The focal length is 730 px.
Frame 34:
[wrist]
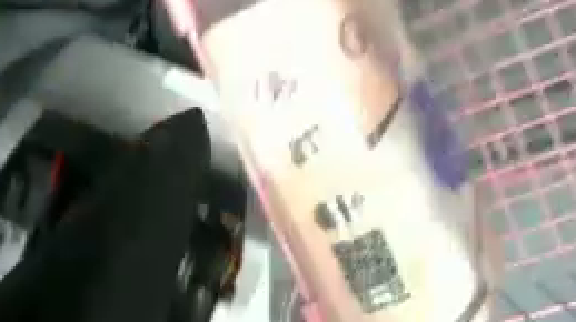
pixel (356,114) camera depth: 34.0 cm
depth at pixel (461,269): 34.8 cm
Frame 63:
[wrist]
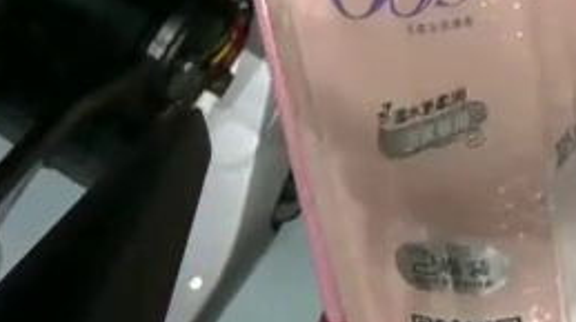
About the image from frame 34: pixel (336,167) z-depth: 33.7 cm
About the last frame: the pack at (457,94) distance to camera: 14.6 cm
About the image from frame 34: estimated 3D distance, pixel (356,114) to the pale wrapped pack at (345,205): 4.3 cm
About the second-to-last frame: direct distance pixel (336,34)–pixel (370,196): 7.7 cm
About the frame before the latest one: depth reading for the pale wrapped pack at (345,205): 33.8 cm
